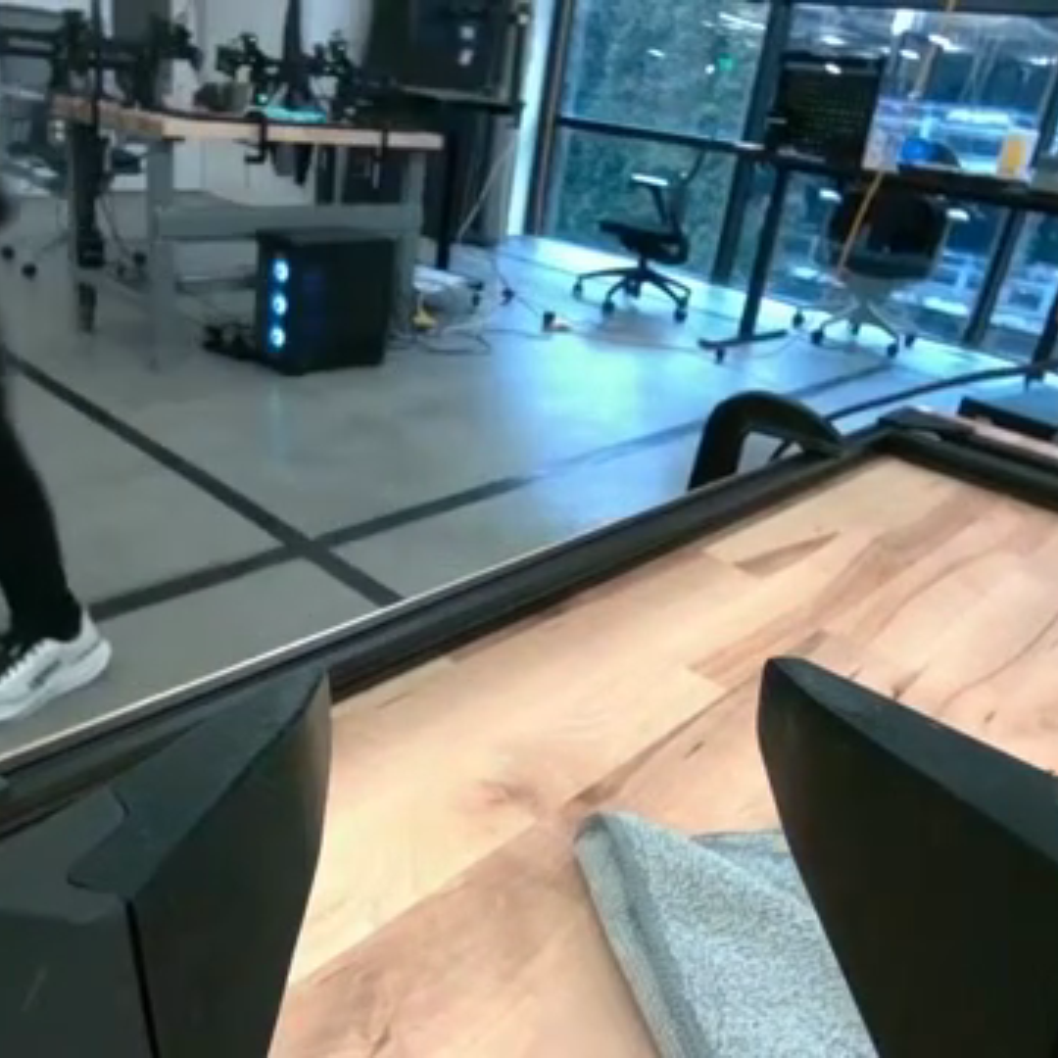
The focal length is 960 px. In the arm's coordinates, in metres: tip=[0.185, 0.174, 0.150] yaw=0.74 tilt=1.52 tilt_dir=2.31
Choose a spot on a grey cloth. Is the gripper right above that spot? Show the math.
Grey cloth: pixel (700, 900)
Going straight down, the gripper lands: below the picture
Gap right in the picture ~ 0.079 m
Gap up in the picture ~ 0.121 m
Picture right, in the arm's axes = (cos(yaw), sin(yaw)) = (cos(0.74), sin(0.74)) = (0.738, 0.674)
Picture up, in the arm's axes = (-sin(yaw), cos(yaw)) = (-0.674, 0.738)
Move = gap right * picture right + gap up * picture up = 0.079 * (0.738, 0.674) + 0.121 * (-0.674, 0.738) = (-0.023, 0.143) m
Goal = tip + move = (0.185, 0.174) + (-0.023, 0.143) = (0.162, 0.317) m
Length of the move = sqrt((-0.023)**2 + 0.143**2) = 0.145 m
Lined up (within 0.02 m)? 0.145 >= 0.02, so no
